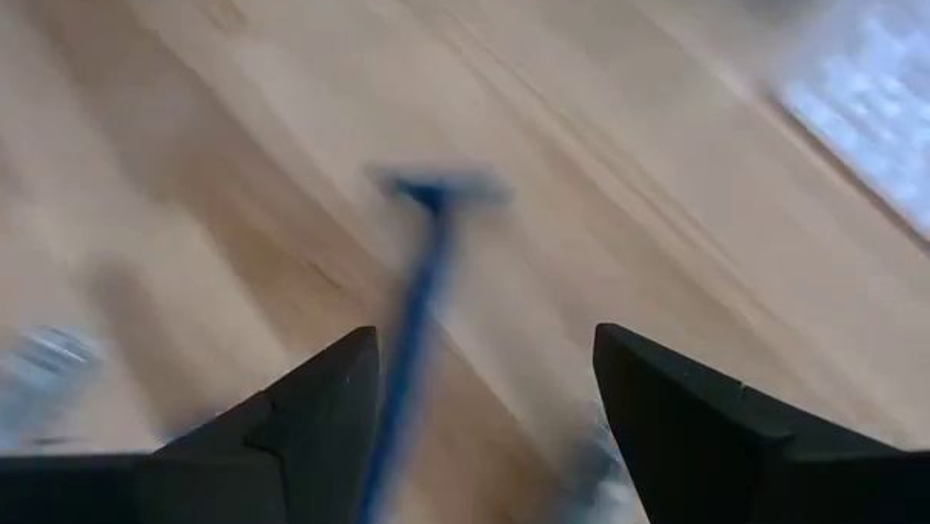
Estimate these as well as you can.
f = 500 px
### For alignment with the blue razor near <414, 302>, would you move the gripper left or right?
left

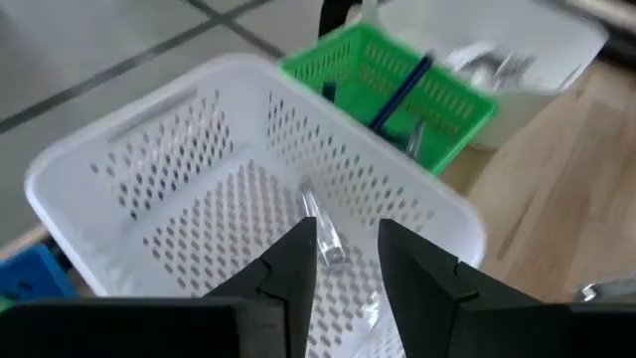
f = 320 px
### For alignment with the white perforated basket near <178, 189>, would you move the gripper left or right?
left

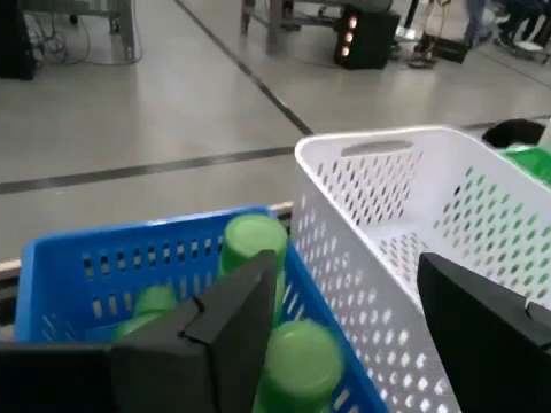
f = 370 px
### For alignment with the blue basket near <94, 281>, would you move the gripper left or right?
left

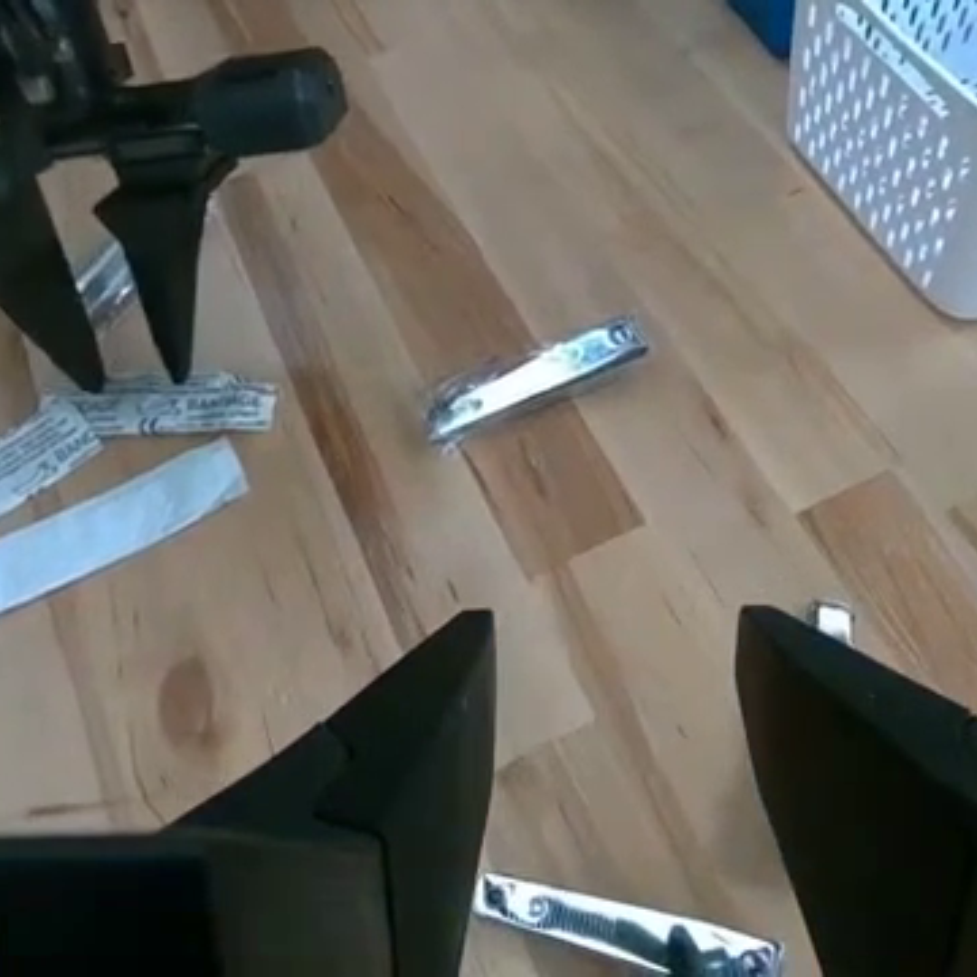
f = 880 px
### For alignment with the silvery tube near <535, 384>, would you move the gripper left or right?
left

